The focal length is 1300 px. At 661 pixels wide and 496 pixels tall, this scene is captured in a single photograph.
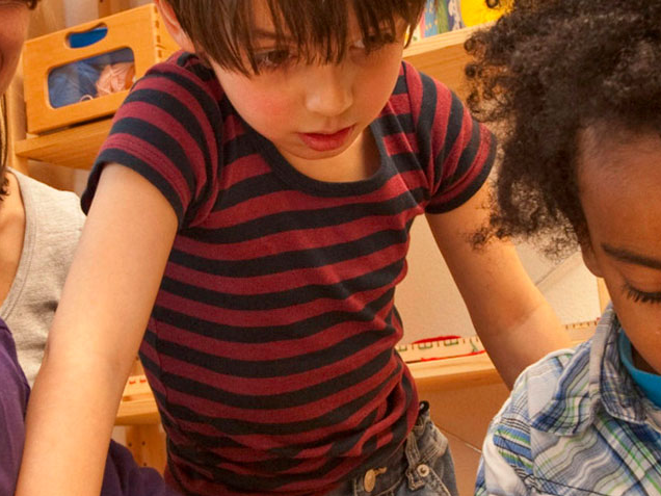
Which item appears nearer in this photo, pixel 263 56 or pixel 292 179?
pixel 263 56

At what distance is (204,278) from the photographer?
3.54ft

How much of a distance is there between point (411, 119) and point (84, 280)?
370 millimetres

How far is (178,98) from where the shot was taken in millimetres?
1026

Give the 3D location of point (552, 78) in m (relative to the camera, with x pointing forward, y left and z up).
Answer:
(0.82, -0.14, 0.10)

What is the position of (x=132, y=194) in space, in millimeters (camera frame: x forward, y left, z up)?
(966, 148, 39)

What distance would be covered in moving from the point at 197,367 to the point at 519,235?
31 cm

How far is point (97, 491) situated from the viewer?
83 centimetres

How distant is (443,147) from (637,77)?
1.39 feet

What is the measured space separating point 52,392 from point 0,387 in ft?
0.12

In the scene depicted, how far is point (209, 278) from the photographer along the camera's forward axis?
108 cm

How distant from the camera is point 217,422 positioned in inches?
43.8

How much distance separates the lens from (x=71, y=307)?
91cm

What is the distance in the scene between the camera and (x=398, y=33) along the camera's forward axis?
3.09 feet

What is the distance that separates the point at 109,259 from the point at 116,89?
1.03 metres

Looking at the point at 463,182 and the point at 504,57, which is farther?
the point at 463,182

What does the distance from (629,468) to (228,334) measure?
0.36 m

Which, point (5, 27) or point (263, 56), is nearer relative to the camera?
point (263, 56)

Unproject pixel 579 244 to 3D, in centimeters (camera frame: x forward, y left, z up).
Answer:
(91, -17, 0)

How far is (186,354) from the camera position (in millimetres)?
1099

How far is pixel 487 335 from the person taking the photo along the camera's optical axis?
123 centimetres
